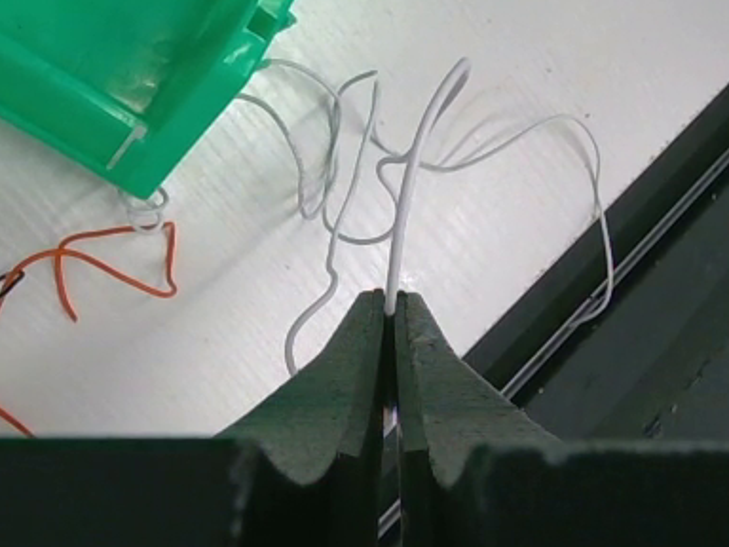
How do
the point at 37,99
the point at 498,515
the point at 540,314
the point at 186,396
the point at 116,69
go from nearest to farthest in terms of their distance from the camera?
the point at 498,515 → the point at 37,99 → the point at 116,69 → the point at 186,396 → the point at 540,314

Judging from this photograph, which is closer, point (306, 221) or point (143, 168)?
point (143, 168)

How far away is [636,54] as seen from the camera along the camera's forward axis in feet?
1.122

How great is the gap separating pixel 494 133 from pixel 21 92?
7.35 inches

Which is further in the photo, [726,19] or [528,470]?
[726,19]

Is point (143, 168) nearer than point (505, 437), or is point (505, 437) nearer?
point (505, 437)

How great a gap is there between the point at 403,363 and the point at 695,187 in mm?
312

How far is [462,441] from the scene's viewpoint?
0.077m

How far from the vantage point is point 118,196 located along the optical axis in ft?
0.871

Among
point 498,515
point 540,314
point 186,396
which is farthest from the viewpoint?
point 540,314

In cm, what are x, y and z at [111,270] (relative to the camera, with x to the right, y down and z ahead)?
(-8.3, -0.1, 24.9)

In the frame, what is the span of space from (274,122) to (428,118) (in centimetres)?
6.3

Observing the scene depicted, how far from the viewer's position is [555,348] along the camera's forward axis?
1.133 ft

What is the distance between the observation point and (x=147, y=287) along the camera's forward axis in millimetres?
250

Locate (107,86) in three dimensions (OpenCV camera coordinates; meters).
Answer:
(-0.089, -0.065, 0.257)

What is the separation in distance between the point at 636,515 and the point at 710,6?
0.390 m

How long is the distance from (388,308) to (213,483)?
0.103 metres

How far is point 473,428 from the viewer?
82 millimetres

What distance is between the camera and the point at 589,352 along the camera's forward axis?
0.346 meters

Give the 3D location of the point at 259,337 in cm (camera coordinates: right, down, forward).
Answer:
(-4.0, 2.4, 29.1)

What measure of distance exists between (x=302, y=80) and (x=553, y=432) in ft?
0.632

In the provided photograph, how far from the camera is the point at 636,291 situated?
353 millimetres

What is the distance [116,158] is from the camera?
9.01 inches
